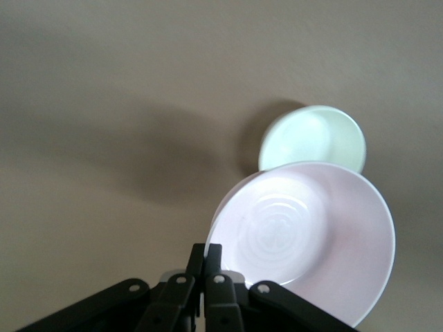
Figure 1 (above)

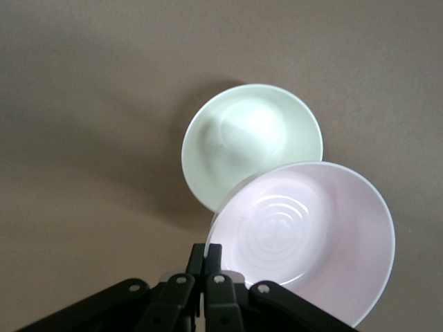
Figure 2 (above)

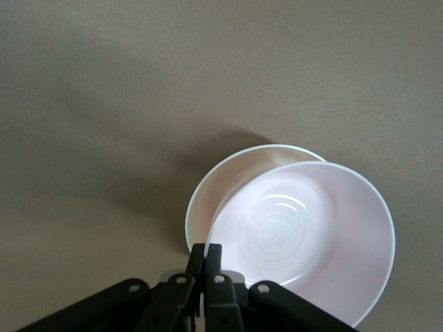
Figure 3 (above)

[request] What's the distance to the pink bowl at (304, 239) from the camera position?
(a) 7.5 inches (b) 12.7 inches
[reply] (a)
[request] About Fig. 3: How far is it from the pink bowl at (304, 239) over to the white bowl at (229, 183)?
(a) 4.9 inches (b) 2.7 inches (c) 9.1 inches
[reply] (b)
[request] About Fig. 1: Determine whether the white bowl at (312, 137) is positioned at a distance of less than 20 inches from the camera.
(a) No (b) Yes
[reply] (b)
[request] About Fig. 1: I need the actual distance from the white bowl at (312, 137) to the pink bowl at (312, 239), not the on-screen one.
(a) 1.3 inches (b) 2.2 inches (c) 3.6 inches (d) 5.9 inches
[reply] (d)
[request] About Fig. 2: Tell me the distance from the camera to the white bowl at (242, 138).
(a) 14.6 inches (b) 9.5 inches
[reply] (b)
